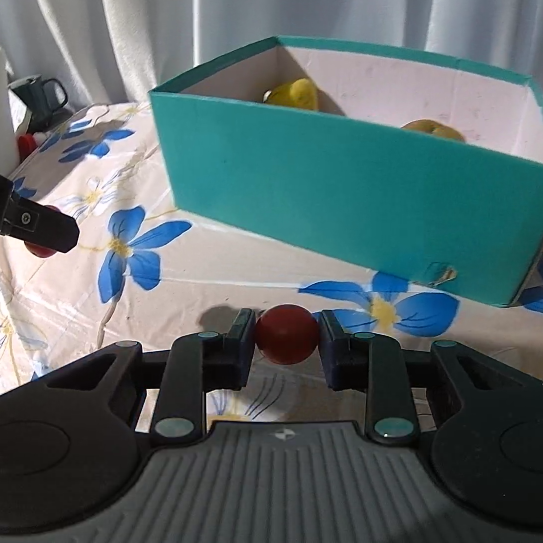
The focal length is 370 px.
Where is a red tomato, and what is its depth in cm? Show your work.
Position in the image: (286, 331)
Edge pixels: (287, 304), (287, 364)
Span in pixels = 364 - 304 = 60 px
Physical span: about 2.1 cm
Distance = focal length * physical span / span in pixels = 370 * 2.1 / 60 = 12.9 cm
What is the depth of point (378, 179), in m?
0.210
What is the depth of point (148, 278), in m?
0.263
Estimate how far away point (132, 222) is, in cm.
31.6
